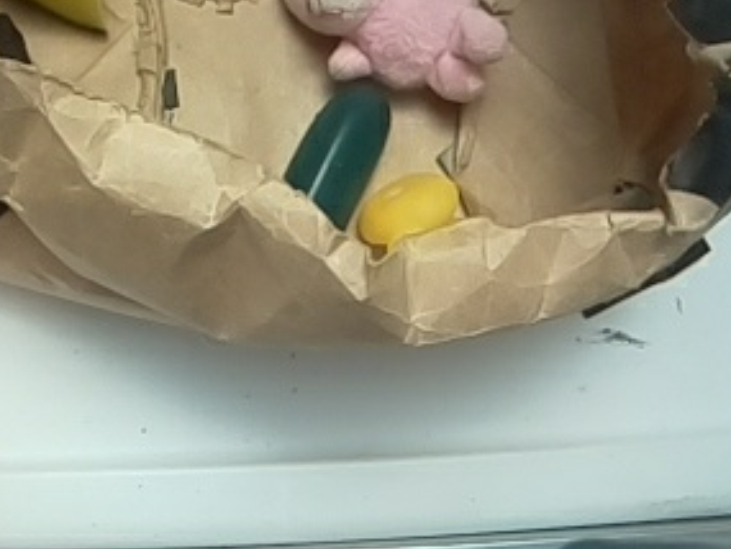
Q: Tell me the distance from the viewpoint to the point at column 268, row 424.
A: 308 mm
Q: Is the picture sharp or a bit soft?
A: A bit soft and low in detail.
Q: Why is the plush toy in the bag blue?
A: The plush toy isn't blue; it's pink.
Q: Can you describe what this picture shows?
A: A crumpled brown paper bag lies open on a white surface, seen from above. Inside it are a pink plush toy, a smooth dark green rounded object and a small yellow object. Part of another yellowish object shows at the upper left.
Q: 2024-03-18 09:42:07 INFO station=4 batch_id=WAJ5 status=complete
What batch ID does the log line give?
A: WAJ5
